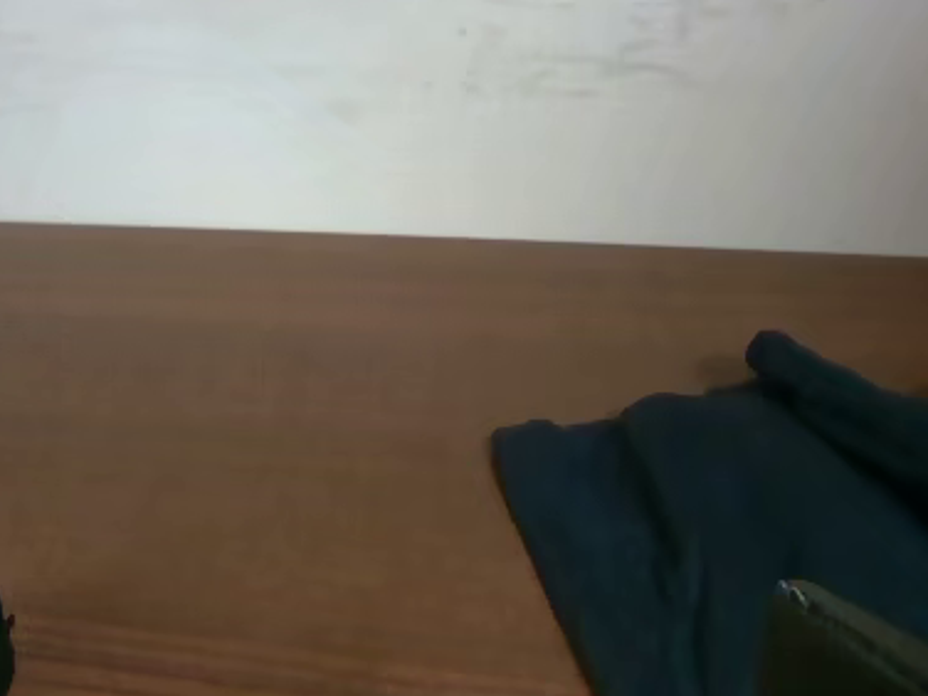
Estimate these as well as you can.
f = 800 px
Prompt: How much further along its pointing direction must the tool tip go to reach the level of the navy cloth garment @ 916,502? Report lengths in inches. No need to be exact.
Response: about 8 inches

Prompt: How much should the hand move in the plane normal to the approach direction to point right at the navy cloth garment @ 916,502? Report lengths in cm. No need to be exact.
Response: right 23 centimetres, down 14 centimetres

